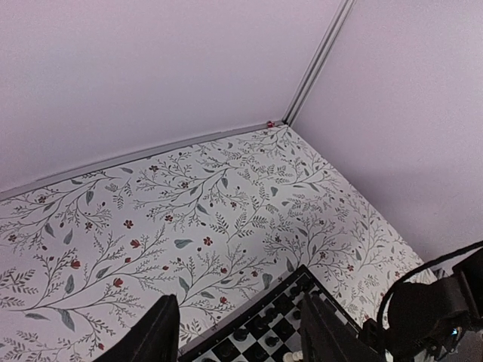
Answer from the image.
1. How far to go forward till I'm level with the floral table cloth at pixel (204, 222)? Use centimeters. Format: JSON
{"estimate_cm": 32.2}
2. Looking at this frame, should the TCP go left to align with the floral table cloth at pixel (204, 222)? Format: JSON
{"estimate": true}
